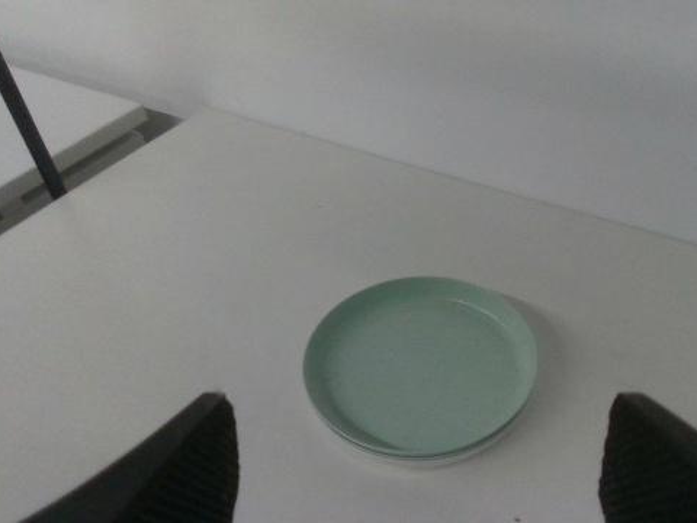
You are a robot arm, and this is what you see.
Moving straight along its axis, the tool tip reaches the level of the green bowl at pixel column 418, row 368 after 14.9 inches.
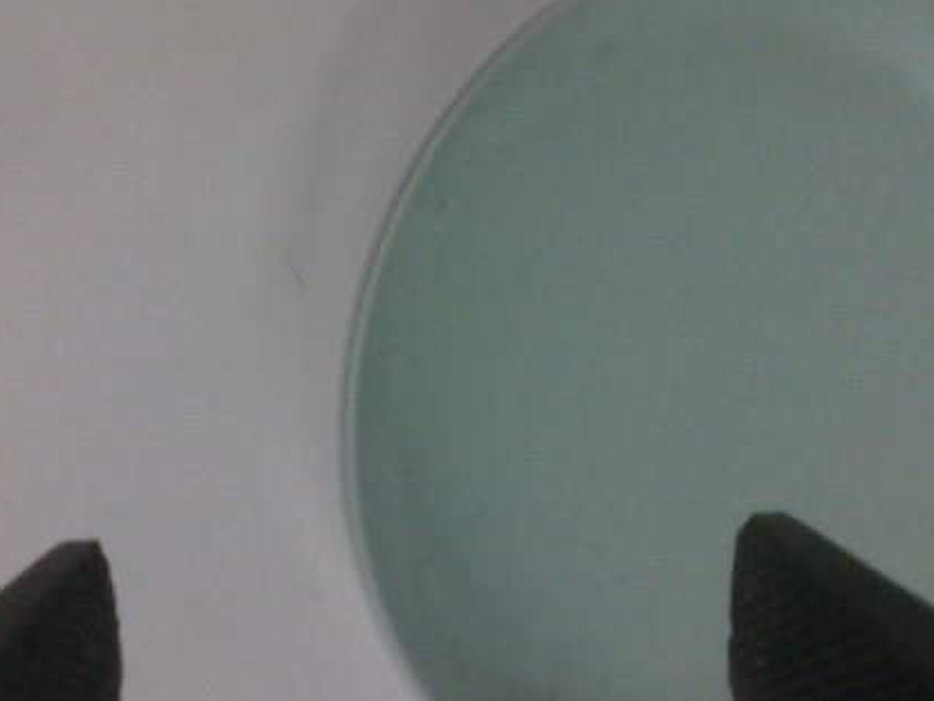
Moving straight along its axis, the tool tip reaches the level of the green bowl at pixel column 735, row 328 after 4.5 inches.
